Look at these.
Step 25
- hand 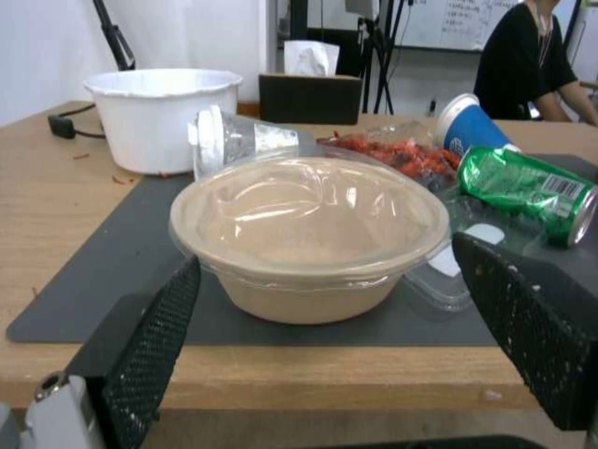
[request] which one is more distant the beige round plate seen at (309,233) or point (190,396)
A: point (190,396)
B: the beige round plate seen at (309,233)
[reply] B
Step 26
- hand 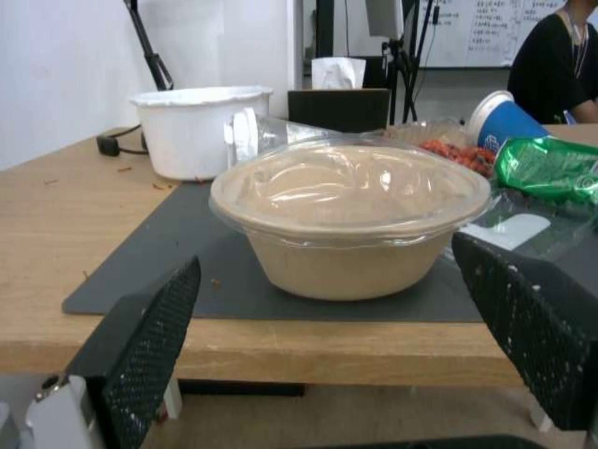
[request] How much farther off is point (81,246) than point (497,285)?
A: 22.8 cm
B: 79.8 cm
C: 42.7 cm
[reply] A
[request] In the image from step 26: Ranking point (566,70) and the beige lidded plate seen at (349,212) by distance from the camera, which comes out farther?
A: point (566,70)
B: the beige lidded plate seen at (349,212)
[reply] A
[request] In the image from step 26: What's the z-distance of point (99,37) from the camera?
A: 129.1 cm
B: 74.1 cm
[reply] B
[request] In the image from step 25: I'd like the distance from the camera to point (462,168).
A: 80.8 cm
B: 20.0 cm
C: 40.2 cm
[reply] C
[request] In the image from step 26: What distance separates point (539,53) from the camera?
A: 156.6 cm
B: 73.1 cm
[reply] A
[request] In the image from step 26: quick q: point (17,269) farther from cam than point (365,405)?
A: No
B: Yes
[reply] A
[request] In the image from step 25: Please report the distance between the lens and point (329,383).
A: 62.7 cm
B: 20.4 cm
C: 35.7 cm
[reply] B
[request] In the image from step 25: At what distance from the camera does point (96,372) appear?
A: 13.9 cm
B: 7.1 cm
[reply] B
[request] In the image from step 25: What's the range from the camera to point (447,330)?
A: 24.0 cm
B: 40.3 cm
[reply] A
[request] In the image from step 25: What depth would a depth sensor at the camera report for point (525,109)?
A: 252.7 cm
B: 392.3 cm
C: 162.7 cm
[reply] C
